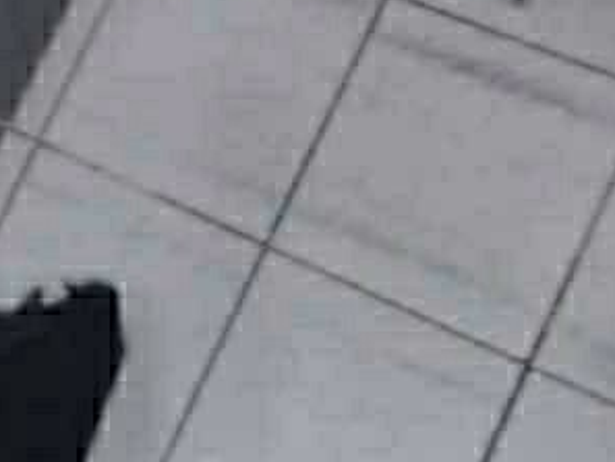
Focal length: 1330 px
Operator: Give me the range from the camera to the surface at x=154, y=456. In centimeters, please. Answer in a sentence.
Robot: The estimated depth of the surface at x=154, y=456 from the camera is 127.0 centimeters.
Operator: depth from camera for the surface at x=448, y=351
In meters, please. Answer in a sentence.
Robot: The distance from the camera to the surface at x=448, y=351 is 1.194 meters.
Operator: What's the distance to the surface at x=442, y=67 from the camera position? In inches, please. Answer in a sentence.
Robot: The estimated depth of the surface at x=442, y=67 from the camera is 48.9 inches.
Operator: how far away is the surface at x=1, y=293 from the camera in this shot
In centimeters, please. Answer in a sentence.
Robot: Seen from the camera, the surface at x=1, y=293 lies at a depth of 135.0 centimeters.
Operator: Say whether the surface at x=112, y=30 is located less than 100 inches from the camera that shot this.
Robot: Yes.
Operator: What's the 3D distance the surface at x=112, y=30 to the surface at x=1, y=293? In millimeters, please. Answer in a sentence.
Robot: The distance separating the surface at x=112, y=30 and the surface at x=1, y=293 is roughly 285 millimeters.
